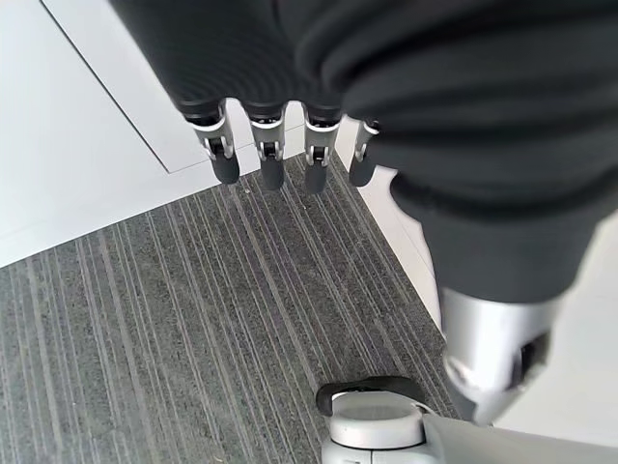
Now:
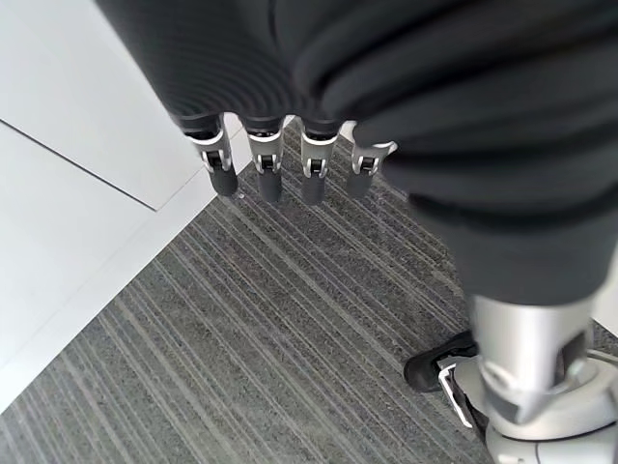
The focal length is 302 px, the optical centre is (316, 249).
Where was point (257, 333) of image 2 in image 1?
[209, 311]
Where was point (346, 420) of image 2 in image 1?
[252, 415]
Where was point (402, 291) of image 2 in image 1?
[344, 325]
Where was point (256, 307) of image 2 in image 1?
[218, 289]
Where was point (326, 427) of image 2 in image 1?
[233, 414]
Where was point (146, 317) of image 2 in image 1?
[118, 258]
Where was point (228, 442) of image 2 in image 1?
[143, 394]
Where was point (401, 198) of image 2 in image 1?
[375, 249]
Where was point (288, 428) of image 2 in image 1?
[200, 402]
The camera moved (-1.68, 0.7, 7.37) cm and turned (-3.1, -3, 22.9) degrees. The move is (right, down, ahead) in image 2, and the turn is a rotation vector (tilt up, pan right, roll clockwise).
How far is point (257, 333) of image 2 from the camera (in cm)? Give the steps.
Match in image 1: (209, 311)
Lens distortion: small
Corrected for the turn = (209, 311) rotated by (3.1, 3, -22.9) degrees = (256, 326)
Disparity in y = 326 − 333 = -7 px, too small to triangulate
Depth by eye ≈ 58.4 cm
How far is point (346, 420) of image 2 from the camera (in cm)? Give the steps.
Match in image 1: (252, 415)
Lens distortion: small
Corrected for the turn = (252, 415) rotated by (3.1, 3, -22.9) degrees = (333, 402)
Disparity in y = 402 − 420 = -18 px
Pixels from centre = 402 − 249 = 153 px
Depth = (focal length × move down − pixels from centre × move ahead) / disparity = (302 × 0.7 − 153 × 7.37) / (-18) = (211.4 − 1127.61) / (-18) = -916.21 / (-18) = 50.9 cm
